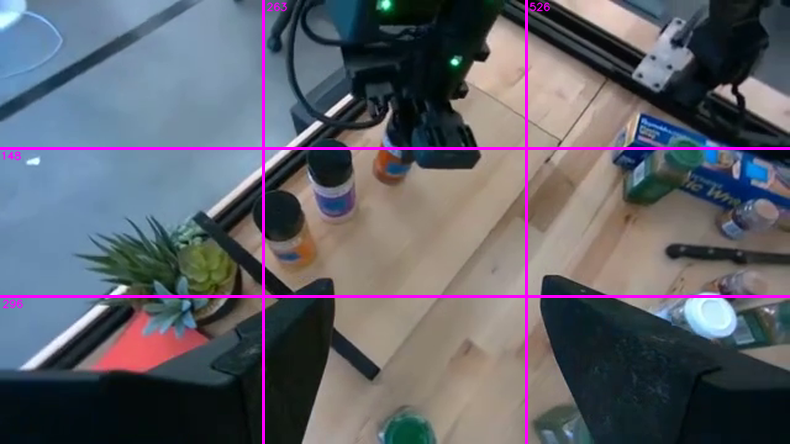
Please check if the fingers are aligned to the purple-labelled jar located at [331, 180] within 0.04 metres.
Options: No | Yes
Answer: No
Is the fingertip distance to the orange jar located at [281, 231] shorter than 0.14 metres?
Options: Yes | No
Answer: No
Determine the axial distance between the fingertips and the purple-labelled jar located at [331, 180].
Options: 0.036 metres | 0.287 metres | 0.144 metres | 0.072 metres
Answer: 0.287 metres
